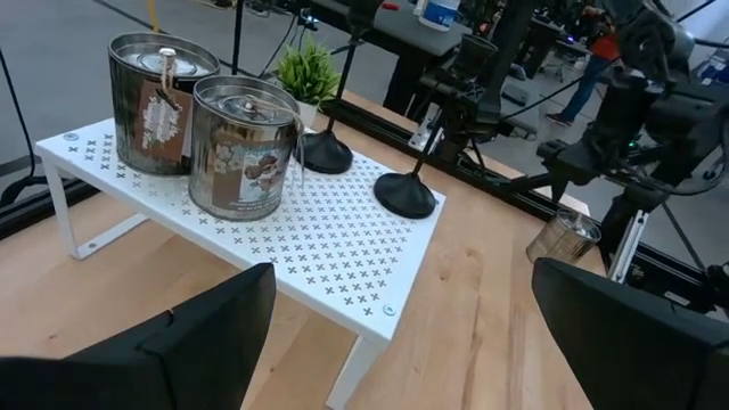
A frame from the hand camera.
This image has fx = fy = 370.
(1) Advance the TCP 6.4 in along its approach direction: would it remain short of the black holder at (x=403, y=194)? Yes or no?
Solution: Yes.
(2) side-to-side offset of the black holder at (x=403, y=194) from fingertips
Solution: 26 mm to the right.
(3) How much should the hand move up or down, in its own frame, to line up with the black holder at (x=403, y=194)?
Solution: 61 mm down.
